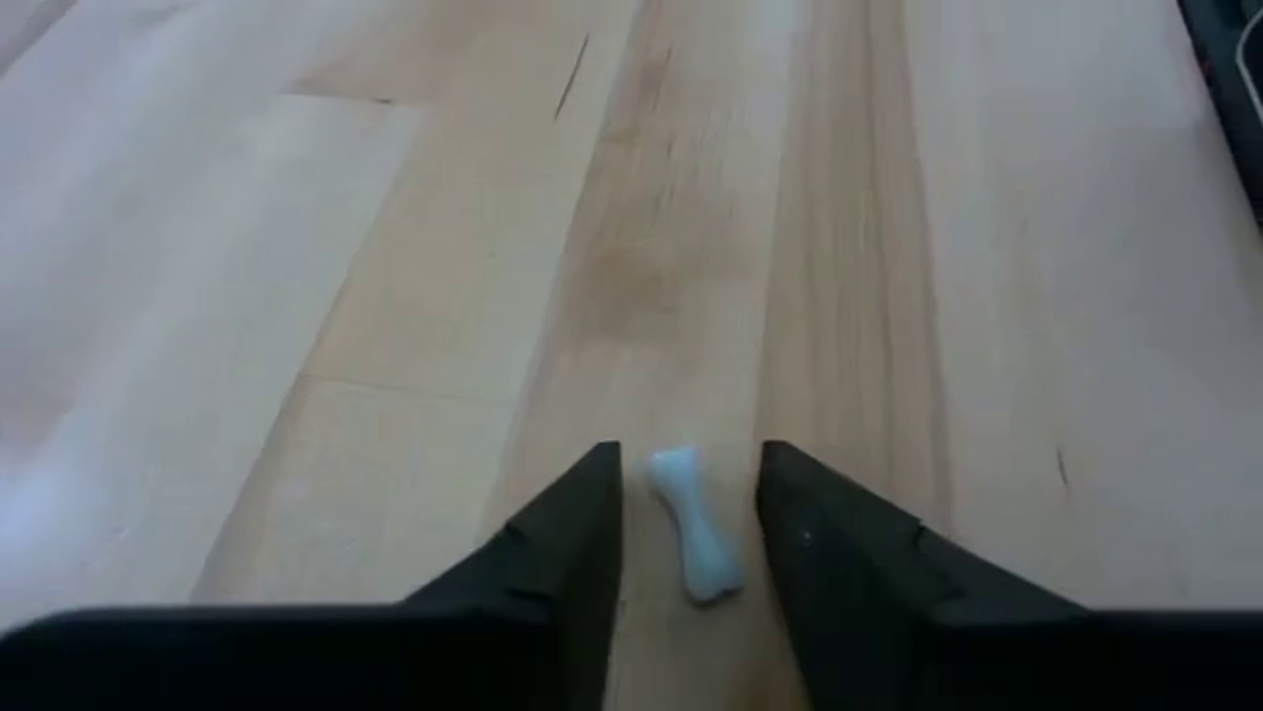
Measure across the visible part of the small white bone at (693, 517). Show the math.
Actual span ≈ 2.1 cm
Opposite edges: (671, 451), (720, 597)
Span in pixels = √((720 - 671)² + (597 - 451)²) = 154 px
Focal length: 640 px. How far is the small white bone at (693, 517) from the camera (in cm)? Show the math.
Distance from the camera = focal length × actual span / span in pixels = 640 × 2.1 / 154 = 8.7 cm
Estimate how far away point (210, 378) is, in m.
0.108
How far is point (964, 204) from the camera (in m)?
0.110
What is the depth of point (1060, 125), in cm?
11.6
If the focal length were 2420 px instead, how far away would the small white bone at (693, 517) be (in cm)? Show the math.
Distance from the camera = focal length × actual span / span in pixels = 2420 × 2.1 / 154 = 33.0 cm
